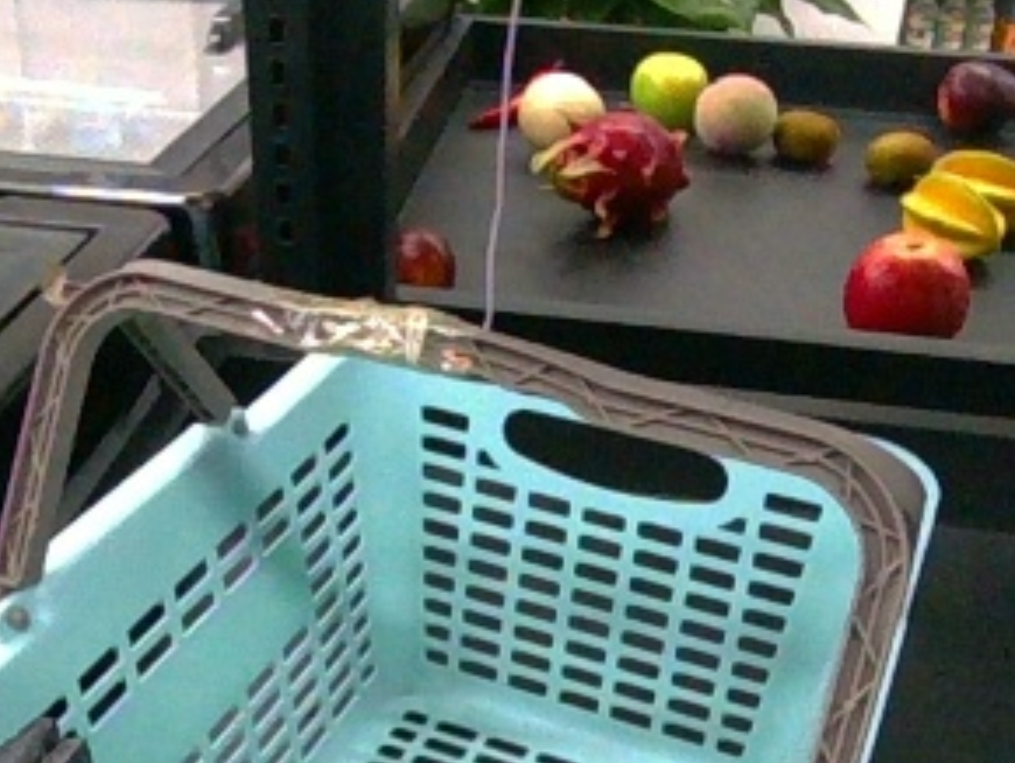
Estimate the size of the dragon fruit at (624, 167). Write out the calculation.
Physical size: about 10.4 cm
Edge pixels: (584, 128), (666, 209)
Apparent size = sqrt((666 - 584)^2 + (209 - 128)^2) = 115 px
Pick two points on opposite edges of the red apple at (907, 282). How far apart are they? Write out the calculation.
Physical size: about 9.0 cm
Edge pixels: (849, 277), (967, 288)
Apparent size = sqrt((967 - 849)^2 + (288 - 277)^2) = 119 px
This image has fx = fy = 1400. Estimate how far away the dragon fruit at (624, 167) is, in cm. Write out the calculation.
Distance = focal length * physical size / apparent size = 1400 * 10.4 / 115 = 126.6 cm
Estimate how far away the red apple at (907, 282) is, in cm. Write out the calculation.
Distance = focal length * physical size / apparent size = 1400 * 9.0 / 119 = 105.9 cm
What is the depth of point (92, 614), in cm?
49.7
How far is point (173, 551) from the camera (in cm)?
53.4
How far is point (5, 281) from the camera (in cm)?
81.3
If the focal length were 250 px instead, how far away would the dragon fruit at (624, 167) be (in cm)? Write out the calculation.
Distance = focal length * physical size / apparent size = 250 * 10.4 / 115 = 22.6 cm
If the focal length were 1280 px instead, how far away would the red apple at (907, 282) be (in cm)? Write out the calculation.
Distance = focal length * physical size / apparent size = 1280 * 9.0 / 119 = 96.8 cm
